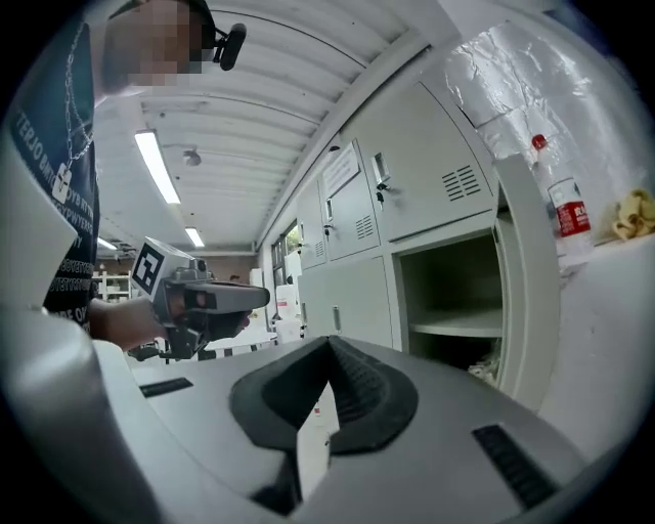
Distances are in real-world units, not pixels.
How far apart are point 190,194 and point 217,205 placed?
535 millimetres

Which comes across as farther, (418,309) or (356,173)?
(356,173)

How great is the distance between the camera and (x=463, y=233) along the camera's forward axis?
0.25m

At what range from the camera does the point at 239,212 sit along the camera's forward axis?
286.1 centimetres

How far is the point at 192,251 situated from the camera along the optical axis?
12.212ft

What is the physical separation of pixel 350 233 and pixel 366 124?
1.325ft

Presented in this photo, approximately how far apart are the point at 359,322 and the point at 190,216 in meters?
3.74

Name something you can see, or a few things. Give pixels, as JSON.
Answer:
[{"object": "open door", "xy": [527, 298]}]

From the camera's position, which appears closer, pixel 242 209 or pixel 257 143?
pixel 257 143

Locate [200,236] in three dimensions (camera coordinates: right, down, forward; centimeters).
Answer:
(-284.6, -52.0, 280.6)

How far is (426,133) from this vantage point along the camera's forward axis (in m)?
0.28

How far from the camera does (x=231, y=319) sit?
0.19 meters

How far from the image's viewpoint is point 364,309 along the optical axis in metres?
0.47

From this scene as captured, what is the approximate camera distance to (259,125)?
3.949 ft

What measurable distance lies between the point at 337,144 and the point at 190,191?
2.33 metres

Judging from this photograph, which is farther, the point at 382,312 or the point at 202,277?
the point at 382,312

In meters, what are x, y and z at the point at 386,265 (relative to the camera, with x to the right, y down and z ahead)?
(0.159, 0.014, 0.413)

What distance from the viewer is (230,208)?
2.62m
